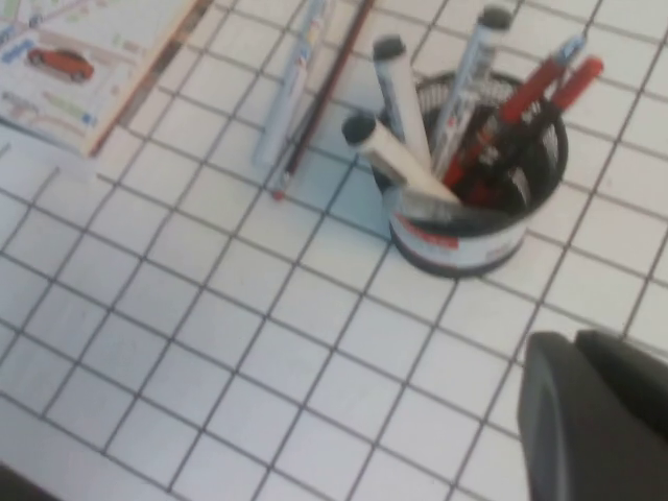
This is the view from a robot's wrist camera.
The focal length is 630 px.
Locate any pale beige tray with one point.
I'd need a view that shows the pale beige tray, and this one doesn't.
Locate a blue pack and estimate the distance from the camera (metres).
I can't find the blue pack in this picture.
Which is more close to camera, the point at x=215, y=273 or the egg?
I don't see an egg.
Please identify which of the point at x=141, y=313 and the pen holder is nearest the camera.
The closer one is the pen holder.
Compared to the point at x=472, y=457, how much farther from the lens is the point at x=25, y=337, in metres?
About 0.066 m further away.
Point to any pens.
x=475, y=64
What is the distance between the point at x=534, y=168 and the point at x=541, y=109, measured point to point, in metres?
Estimated: 0.032 m.
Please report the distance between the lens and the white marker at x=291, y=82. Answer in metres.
I'd estimate 0.439 m.
